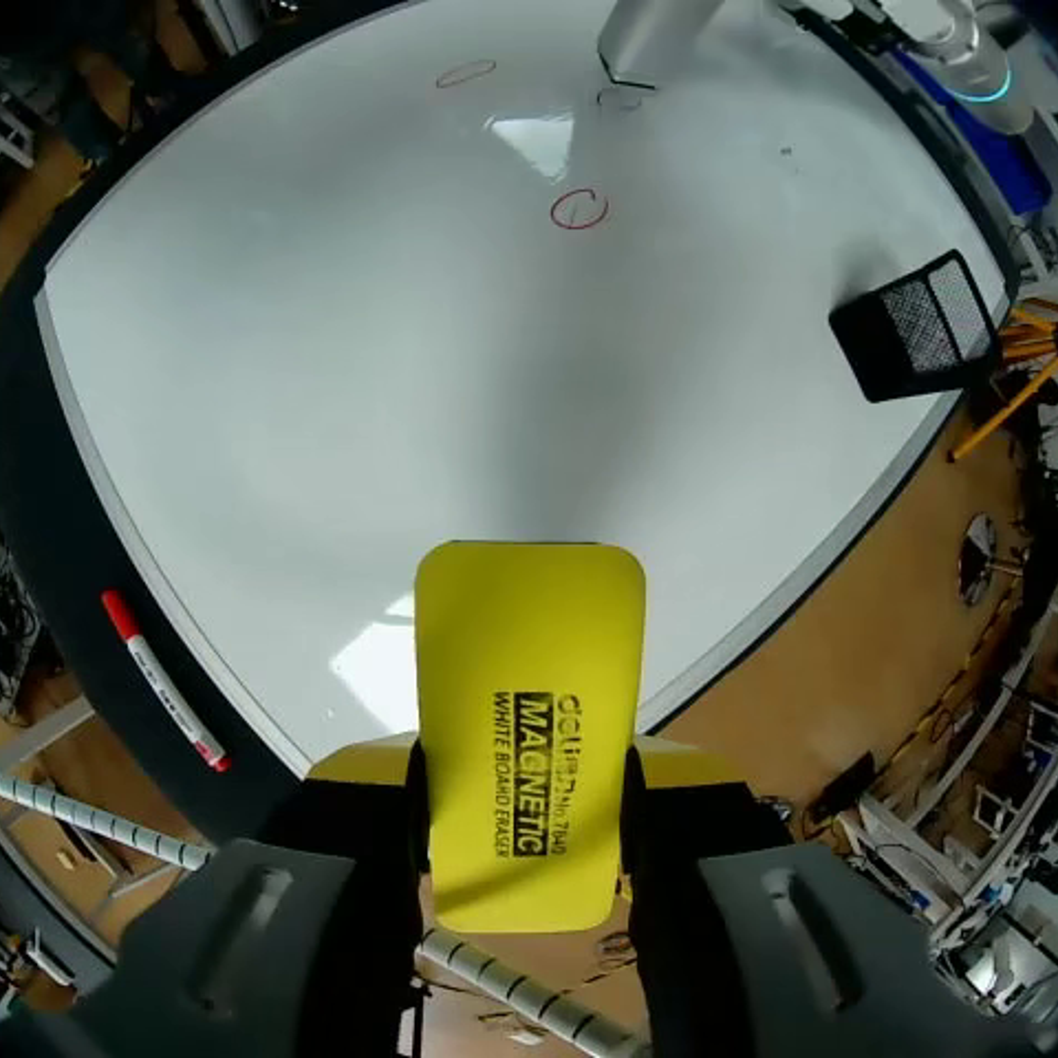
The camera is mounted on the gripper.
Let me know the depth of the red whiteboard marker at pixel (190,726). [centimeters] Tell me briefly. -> Depth: 23 centimetres.
